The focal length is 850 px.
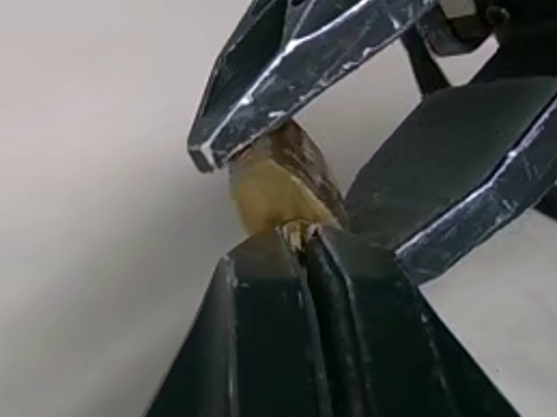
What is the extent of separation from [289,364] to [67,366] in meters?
0.182

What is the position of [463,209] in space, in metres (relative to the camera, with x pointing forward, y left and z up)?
(0.109, -0.023, 0.000)

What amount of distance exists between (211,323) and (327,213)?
2.4 centimetres

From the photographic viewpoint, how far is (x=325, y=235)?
0.087 metres

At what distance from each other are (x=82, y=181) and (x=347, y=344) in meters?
0.235

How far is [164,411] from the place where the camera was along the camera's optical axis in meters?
0.068

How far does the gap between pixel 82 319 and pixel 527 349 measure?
157 millimetres

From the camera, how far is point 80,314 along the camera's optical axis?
25.3cm

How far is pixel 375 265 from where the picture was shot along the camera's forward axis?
0.082 m

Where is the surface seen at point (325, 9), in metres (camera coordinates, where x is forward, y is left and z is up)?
(0.097, -0.005, 0.023)

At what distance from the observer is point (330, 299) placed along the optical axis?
77 mm

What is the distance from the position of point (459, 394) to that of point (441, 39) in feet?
0.356

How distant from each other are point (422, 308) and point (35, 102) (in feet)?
0.868

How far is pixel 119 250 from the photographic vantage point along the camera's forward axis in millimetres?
277

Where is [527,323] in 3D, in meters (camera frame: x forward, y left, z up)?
(0.315, -0.090, -0.042)

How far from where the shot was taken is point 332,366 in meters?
0.071

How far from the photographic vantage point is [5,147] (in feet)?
0.957

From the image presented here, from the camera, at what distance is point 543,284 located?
1.097 ft
